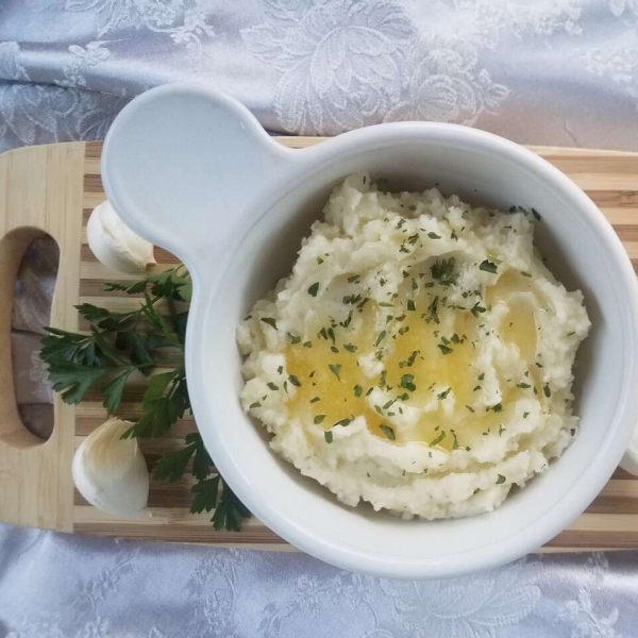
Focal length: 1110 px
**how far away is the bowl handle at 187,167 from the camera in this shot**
Along the camera's viewing axis, the bowl handle at 187,167 is 13.2 inches out.

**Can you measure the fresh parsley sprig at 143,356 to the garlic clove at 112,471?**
The distance of the fresh parsley sprig at 143,356 from the garlic clove at 112,471 is about 1.7 inches.

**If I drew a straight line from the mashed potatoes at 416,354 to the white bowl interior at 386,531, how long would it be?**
The straight-line distance between the mashed potatoes at 416,354 and the white bowl interior at 386,531 is 2.3 inches.

